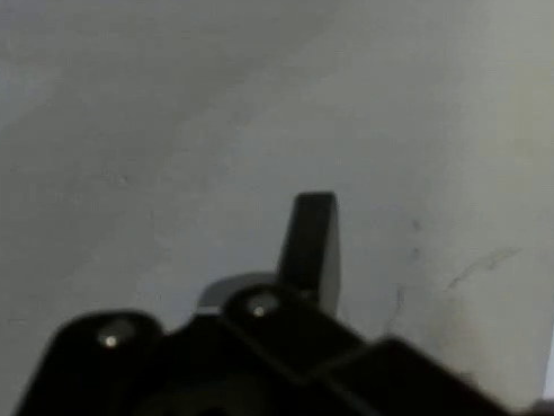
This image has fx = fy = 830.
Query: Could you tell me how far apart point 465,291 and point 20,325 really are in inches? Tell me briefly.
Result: About 6.1 in.
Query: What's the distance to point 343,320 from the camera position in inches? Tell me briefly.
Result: Estimated at 10.5 in.
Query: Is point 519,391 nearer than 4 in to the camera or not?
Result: no
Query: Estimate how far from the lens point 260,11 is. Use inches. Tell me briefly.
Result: 12.7 in or so.
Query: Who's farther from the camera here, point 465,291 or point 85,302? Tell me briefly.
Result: My answer is point 85,302.
